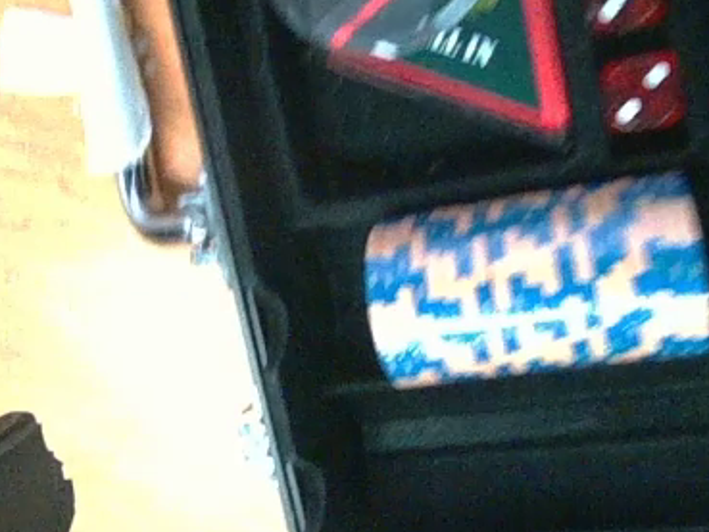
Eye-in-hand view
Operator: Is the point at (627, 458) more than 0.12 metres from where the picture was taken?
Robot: yep
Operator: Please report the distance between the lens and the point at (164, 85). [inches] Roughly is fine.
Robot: about 8 inches
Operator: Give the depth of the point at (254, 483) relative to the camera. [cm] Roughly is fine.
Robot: about 24 centimetres
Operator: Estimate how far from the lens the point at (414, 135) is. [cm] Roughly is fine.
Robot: about 19 centimetres
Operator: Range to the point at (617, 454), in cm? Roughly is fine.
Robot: about 19 centimetres
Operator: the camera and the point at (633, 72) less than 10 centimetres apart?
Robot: nope
